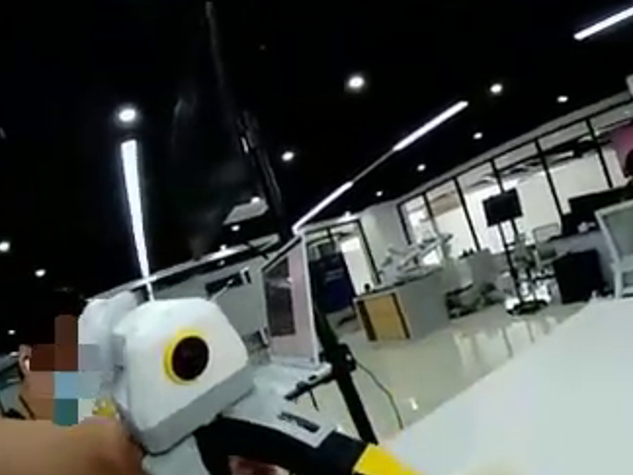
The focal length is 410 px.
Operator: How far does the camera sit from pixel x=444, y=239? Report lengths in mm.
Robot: 5341 millimetres
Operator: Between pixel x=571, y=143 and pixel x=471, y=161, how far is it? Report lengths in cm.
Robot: 148.4 centimetres
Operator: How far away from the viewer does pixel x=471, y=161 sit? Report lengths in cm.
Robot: 567.1 centimetres
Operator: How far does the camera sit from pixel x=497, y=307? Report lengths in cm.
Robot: 500.6 centimetres
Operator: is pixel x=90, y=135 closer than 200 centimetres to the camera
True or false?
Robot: false
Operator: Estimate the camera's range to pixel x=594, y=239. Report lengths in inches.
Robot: 136.4 inches
